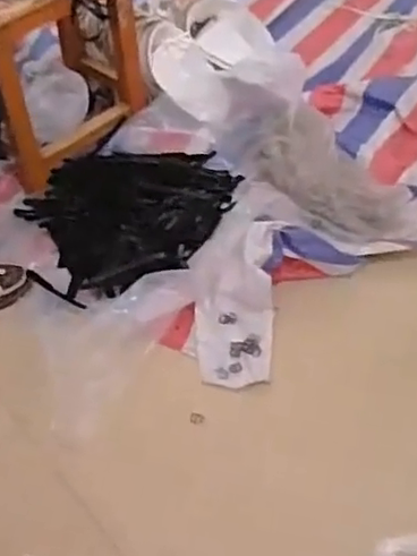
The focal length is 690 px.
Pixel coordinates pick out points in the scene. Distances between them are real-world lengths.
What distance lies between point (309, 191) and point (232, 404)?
44.3cm

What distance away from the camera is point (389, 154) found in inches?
54.24

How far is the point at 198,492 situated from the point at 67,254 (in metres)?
0.485

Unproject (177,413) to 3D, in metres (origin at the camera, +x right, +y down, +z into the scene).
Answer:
(-0.046, 0.200, 1.002)

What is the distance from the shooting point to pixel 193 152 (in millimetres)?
1390

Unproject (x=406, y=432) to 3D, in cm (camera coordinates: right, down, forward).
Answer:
(29.6, 23.3, 104.1)

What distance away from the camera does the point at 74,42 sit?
1.440 meters

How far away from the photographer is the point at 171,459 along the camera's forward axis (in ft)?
3.246

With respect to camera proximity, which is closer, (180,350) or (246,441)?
(246,441)

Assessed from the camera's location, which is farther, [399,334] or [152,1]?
[152,1]

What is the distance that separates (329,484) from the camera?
3.271 ft

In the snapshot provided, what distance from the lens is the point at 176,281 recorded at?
111.8 cm

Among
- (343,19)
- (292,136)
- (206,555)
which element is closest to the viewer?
(206,555)

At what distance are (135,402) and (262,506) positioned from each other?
0.239 m

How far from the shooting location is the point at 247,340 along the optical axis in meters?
1.116

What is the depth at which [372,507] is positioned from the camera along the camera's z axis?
0.978 meters

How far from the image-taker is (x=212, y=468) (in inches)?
39.25

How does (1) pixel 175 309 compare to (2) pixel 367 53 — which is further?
(2) pixel 367 53

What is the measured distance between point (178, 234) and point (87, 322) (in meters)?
0.248

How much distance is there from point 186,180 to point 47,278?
34.7cm

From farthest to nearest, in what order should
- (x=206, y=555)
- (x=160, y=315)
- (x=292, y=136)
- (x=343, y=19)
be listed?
(x=343, y=19) → (x=292, y=136) → (x=160, y=315) → (x=206, y=555)

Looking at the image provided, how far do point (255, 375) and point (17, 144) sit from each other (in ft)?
2.046

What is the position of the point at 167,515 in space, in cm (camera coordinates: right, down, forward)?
(-6.0, 34.4, 97.7)
